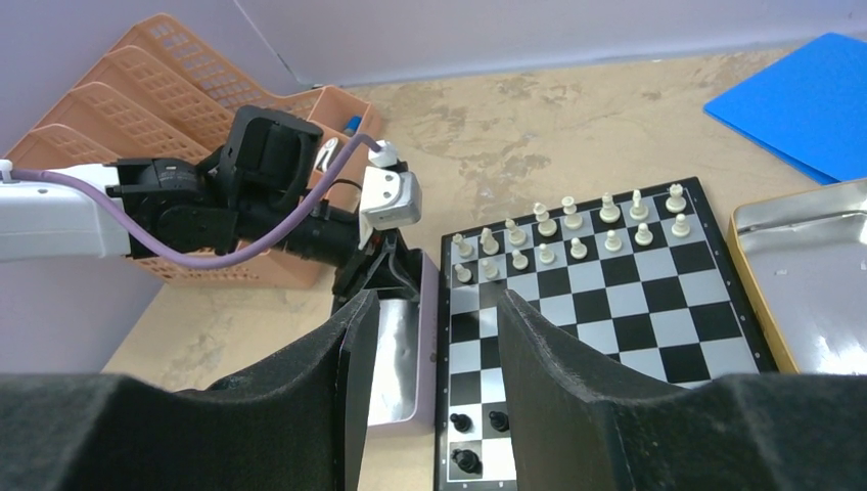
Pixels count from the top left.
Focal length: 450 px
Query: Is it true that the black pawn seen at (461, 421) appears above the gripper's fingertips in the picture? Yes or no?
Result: No.
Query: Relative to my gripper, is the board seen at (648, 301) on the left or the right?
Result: Right.
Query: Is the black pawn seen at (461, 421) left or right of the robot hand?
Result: Right.
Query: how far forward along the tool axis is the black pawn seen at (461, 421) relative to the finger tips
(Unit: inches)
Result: 1.9 in.
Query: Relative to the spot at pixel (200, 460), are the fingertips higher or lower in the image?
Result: Higher.
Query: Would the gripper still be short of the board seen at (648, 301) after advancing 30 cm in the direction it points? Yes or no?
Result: No.
